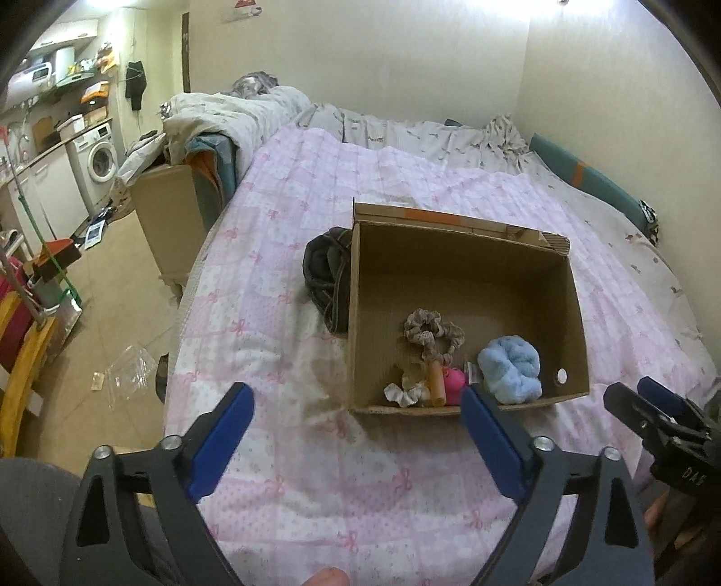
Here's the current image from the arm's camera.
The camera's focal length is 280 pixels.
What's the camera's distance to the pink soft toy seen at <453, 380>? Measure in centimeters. 28.1 cm
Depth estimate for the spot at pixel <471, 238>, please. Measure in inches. 10.9 in
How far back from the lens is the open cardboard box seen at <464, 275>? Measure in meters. 0.357 m
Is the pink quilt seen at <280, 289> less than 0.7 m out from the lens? Yep
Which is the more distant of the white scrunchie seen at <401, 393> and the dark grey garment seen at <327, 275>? The dark grey garment
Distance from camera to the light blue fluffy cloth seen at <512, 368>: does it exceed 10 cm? Yep
